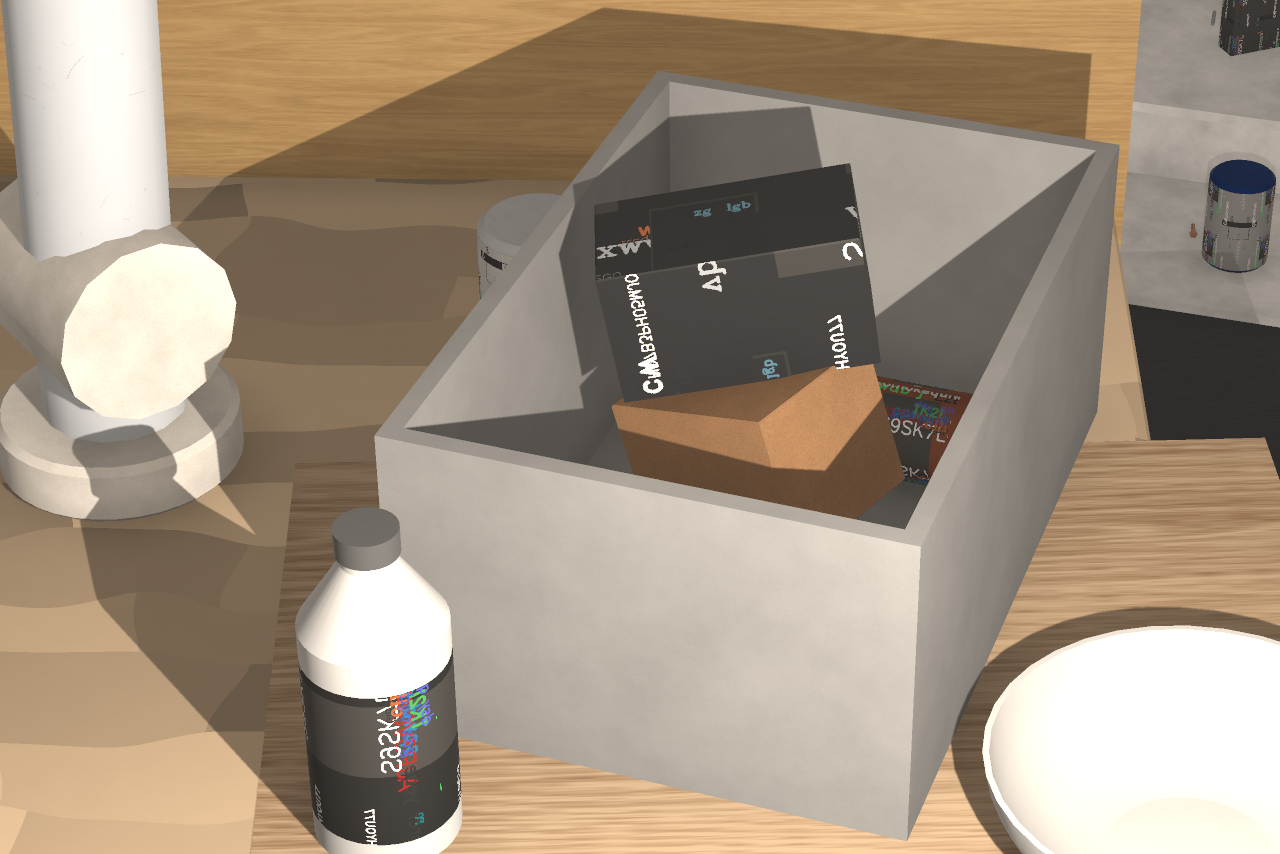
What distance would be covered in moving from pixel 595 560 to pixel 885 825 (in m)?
0.185

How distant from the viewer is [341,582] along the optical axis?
1360 millimetres

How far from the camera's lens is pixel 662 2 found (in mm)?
1881

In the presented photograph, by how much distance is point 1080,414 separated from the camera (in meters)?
1.675

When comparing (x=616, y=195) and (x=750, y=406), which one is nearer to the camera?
(x=750, y=406)

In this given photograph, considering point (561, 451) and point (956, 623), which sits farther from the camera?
point (561, 451)

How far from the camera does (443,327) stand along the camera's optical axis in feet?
5.942

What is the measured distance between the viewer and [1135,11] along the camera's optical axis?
1870 millimetres

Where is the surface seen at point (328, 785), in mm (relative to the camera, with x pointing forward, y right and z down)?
(1405, -142, 163)

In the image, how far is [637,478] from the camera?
1384 mm

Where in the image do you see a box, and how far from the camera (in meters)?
(735,283), 1.511 meters

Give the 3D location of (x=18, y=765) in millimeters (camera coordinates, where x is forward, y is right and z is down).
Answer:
(1488, -300, 163)

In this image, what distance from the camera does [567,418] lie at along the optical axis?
1.641 m

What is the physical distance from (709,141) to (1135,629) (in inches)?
15.91

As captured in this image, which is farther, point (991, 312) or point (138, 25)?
point (991, 312)

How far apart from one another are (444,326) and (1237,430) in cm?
163.2

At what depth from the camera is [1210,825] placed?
143.4 centimetres

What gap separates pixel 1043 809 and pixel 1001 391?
0.641ft
